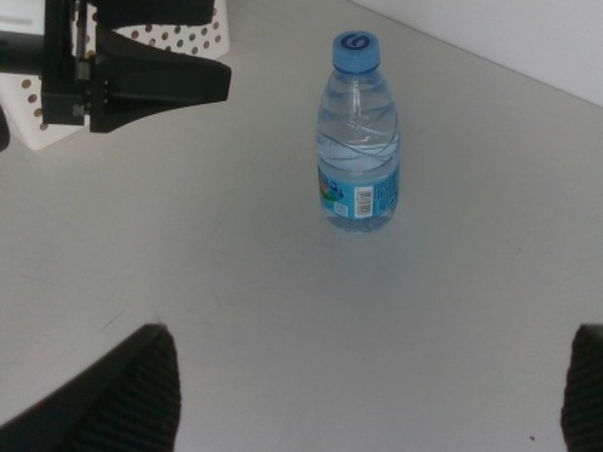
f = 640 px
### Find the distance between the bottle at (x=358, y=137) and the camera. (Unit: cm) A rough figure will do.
~44 cm

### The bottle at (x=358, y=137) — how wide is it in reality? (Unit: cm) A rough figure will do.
~6 cm

